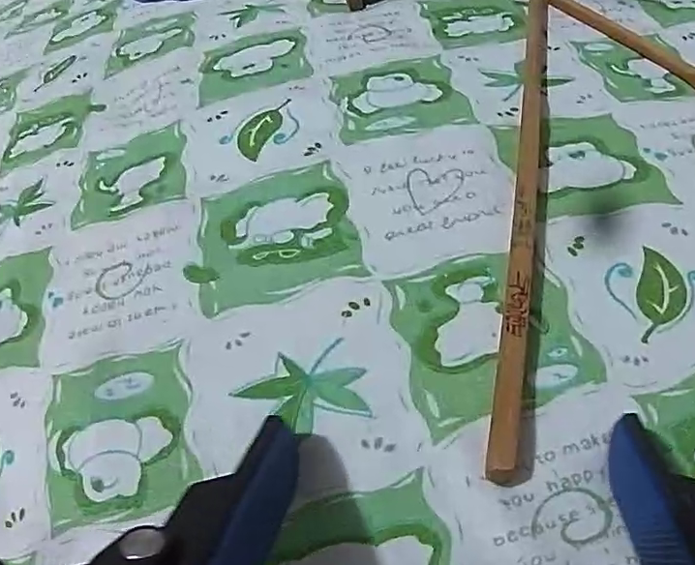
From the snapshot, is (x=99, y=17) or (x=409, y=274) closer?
(x=409, y=274)

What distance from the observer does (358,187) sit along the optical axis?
0.172 m

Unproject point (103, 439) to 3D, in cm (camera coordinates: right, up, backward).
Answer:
(-6.2, -3.8, -13.5)

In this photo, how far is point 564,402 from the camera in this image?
123mm

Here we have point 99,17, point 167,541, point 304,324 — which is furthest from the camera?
point 99,17

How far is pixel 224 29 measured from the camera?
0.804 ft

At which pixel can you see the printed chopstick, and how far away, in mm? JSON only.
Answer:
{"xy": [521, 235], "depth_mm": 149}

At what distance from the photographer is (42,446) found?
0.449 ft

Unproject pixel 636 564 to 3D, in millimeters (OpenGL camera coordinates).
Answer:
(55, -57, -98)

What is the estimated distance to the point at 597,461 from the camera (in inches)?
4.45

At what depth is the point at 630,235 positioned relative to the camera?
14.6 cm

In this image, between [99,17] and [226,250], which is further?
[99,17]

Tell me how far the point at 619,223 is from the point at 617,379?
0.048 meters

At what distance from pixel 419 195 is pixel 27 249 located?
0.132 m

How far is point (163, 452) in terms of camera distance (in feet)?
0.432

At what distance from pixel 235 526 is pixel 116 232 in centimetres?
12.0

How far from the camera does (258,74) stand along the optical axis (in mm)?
218
